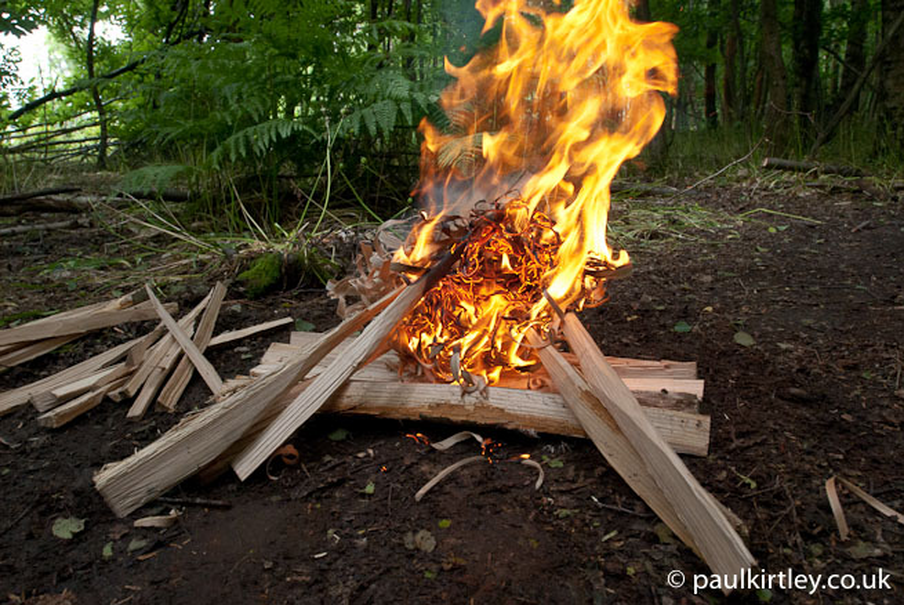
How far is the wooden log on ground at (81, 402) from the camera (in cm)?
192.0
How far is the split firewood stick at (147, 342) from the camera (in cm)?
218.9
